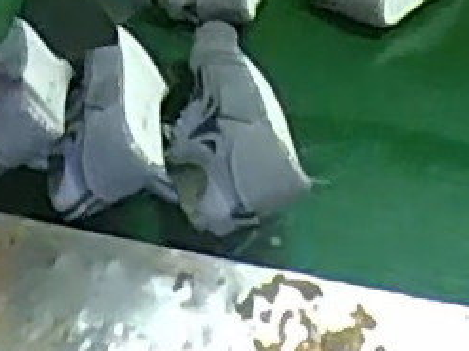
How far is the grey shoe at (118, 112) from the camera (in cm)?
103.3
